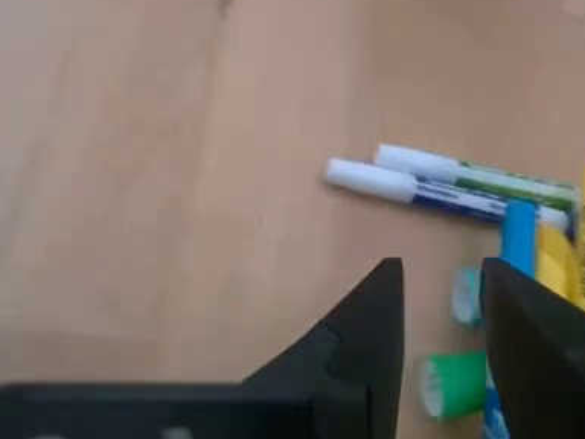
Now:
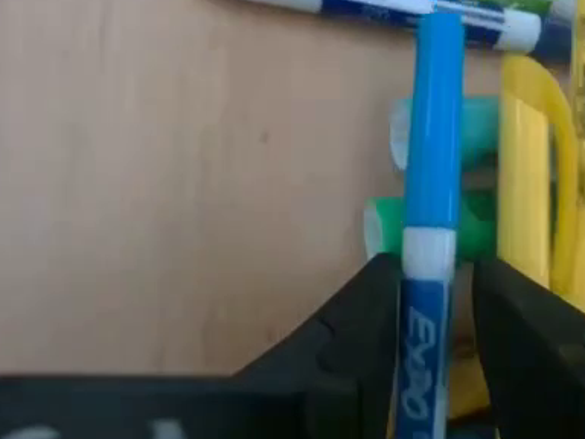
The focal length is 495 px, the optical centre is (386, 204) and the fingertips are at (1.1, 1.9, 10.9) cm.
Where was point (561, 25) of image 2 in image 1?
[574, 216]
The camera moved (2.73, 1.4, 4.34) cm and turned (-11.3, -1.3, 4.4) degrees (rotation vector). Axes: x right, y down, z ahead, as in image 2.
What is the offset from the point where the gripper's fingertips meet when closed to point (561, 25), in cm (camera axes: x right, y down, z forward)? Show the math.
In image 1: (574, 216)
Lens distortion: small
Without the rotation = (574, 216) rotated by (11.3, 1.3, -4.4) degrees = (587, 102)
Parallax in y = 102 - 25 = 77 px
Pixels from centre = 102 - 204 = -102 px
Depth = (focal length * move down - pixels from centre * move ahead) / parallax = (495 * 1.4 - (-102) * 4.34) / 77 = (693 - (-442.68)) / 77 = 1135.68 / 77 = 14.7 cm
Right of the camera = (x - centre x) * depth / focal length = (561 - 386) * 14.7 / 495 = 5.2 cm
Down from the camera = (y - centre y) * depth / focal length = (25 - 204) * 14.7 / 495 = -5.3 cm
From the fingertips = (right, down, depth) - fingertips = (5.2, -5.3, 14.7) - (1.1, 1.9, 10.9) = (4.1, -7.2, 3.8) cm
Between the fingers? no
